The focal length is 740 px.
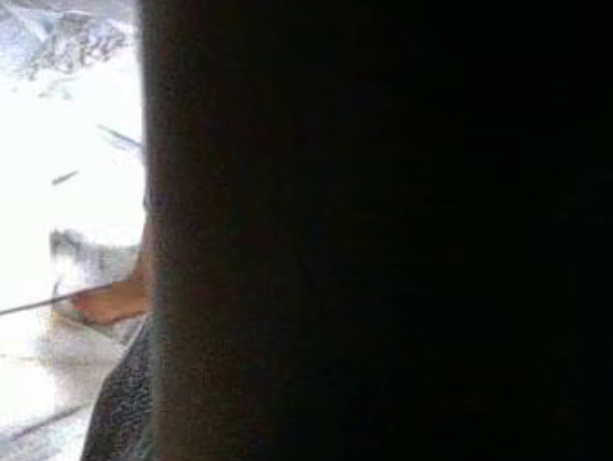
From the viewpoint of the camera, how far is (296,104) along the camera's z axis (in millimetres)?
76

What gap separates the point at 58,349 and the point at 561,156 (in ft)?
3.83

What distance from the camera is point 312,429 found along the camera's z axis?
0.07m

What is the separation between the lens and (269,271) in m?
0.08

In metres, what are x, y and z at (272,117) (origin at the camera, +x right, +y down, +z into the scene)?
(-0.004, -0.012, 0.076)

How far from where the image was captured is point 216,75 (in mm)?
75

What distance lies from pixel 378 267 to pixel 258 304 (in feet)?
0.04

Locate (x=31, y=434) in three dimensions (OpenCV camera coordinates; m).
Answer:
(-0.385, 0.285, 1.016)

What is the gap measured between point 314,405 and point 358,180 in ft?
0.07

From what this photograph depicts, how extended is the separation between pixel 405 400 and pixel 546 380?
14 millimetres

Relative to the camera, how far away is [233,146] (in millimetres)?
76

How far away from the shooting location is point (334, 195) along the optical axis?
7.7cm

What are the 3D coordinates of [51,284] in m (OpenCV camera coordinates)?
(-0.448, 0.095, 1.268)

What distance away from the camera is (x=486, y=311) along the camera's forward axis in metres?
0.08

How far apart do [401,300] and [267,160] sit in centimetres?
2.0

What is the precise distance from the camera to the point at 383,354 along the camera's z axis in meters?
0.08

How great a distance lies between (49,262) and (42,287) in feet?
0.23

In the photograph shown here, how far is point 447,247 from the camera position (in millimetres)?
78
